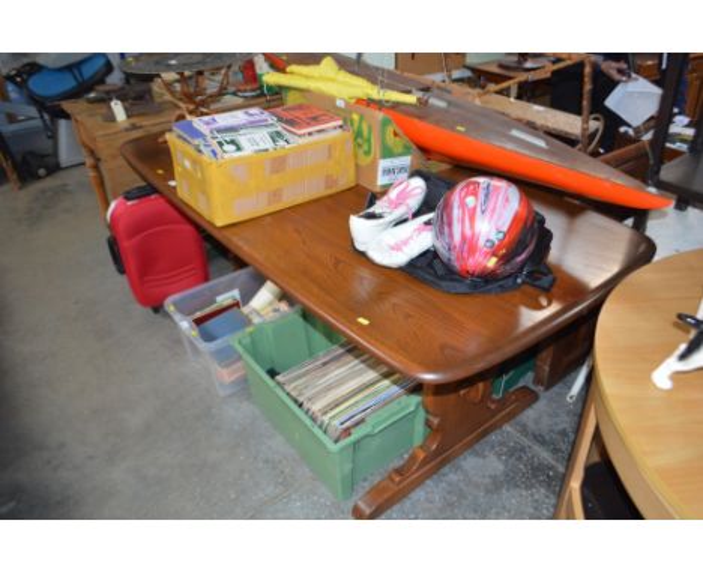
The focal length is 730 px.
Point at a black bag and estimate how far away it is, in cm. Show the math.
Location: (464, 284)
Edges: (367, 206), (553, 284)
Apparent size = sqrt((553 - 367)^2 + (284 - 206)^2) = 202 px
True size ≈ 46.1 cm
Depth = focal length * true size / apparent size = 730 * 46.1 / 202 = 166.6 cm
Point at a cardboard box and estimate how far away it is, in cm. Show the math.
Location: (262, 178)
Edges: (176, 188), (353, 166)
Apparent size = sqrt((353 - 176)^2 + (188 - 166)^2) = 178 px
True size ≈ 47.0 cm
Depth = focal length * true size / apparent size = 730 * 47.0 / 178 = 192.8 cm
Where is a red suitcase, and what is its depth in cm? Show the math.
Location: (155, 247)
Edges: (125, 194), (179, 290)
Apparent size = sqrt((179 - 125)^2 + (290 - 194)^2) = 110 px
True size ≈ 40.0 cm
Depth = focal length * true size / apparent size = 730 * 40.0 / 110 = 265.5 cm
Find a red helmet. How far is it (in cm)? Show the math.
Location: (484, 227)
Edges: (434, 227), (537, 229)
Apparent size = sqrt((537 - 434)^2 + (229 - 227)^2) = 103 px
True size ≈ 22.4 cm
Depth = focal length * true size / apparent size = 730 * 22.4 / 103 = 158.8 cm
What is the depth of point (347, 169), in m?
2.036
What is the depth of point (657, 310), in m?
1.494
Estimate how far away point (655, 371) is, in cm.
136.0
